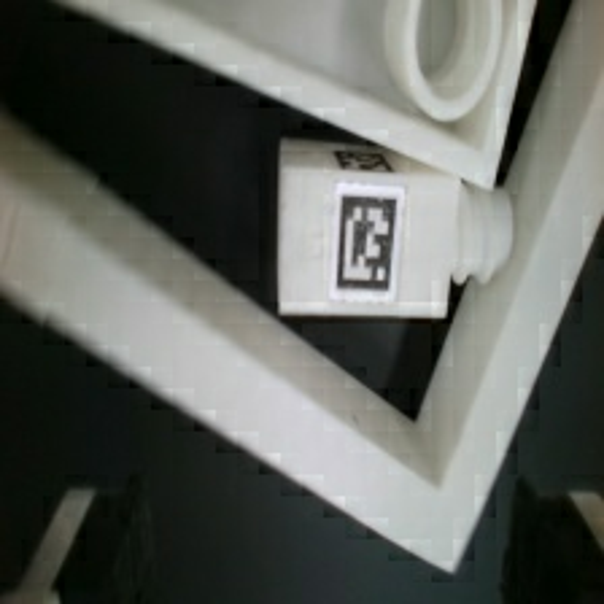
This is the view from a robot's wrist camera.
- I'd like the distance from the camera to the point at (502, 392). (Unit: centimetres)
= 17.1
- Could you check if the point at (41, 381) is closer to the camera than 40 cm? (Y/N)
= Y.
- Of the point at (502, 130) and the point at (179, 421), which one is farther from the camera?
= point at (179, 421)
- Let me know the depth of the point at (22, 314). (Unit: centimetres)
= 17.4
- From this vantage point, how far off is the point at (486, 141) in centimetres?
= 14.8
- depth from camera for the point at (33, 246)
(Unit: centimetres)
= 14.3
